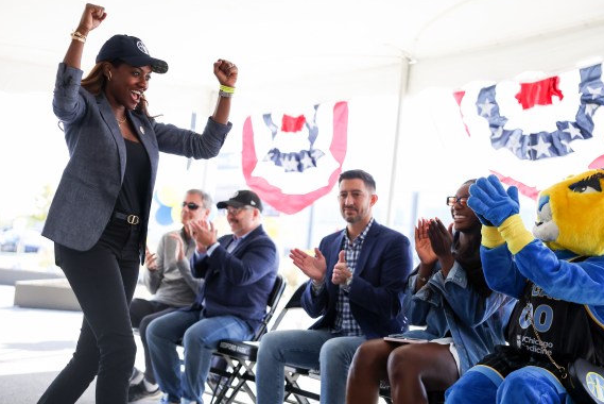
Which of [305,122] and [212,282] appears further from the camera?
[305,122]

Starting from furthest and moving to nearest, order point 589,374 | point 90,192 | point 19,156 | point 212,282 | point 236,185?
point 19,156 > point 236,185 > point 212,282 > point 90,192 > point 589,374

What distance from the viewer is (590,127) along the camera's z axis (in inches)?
158

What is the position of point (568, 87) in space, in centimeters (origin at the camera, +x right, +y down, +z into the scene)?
(167, -72, 412)

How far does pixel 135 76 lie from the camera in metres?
2.59

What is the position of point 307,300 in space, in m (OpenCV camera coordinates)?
(0.03, 0.52, 3.50)

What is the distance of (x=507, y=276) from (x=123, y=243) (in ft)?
4.67

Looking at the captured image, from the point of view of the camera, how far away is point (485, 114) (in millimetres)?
4569

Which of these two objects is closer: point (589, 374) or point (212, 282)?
point (589, 374)

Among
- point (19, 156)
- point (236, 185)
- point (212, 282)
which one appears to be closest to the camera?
point (212, 282)

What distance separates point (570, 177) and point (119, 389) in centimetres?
173

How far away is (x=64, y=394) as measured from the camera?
2.49m

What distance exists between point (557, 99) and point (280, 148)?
8.67 feet

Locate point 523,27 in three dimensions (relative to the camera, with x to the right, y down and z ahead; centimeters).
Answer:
(146, -115, 432)

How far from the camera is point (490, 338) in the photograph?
280 cm

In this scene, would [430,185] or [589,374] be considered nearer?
[589,374]

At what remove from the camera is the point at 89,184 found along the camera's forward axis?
7.99 ft

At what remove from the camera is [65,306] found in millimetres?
9470

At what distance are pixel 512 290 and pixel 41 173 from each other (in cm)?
1218

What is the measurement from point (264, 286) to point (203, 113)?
9.14 feet

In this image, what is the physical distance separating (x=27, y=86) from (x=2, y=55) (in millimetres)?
408

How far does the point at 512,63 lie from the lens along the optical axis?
14.2 ft

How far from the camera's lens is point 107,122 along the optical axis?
2499 millimetres
